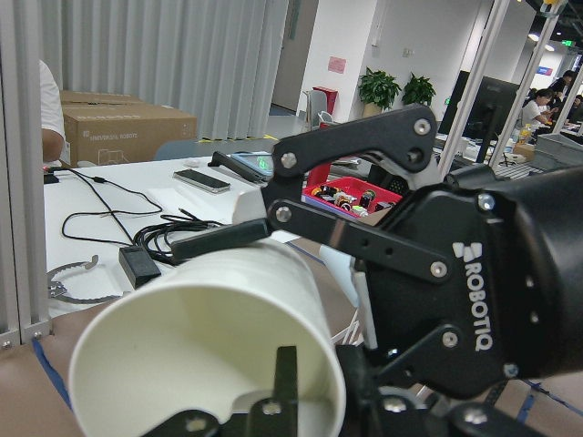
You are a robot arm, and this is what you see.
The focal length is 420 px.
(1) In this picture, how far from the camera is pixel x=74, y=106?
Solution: 109.1 inches
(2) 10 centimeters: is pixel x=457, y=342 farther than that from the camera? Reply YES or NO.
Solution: YES
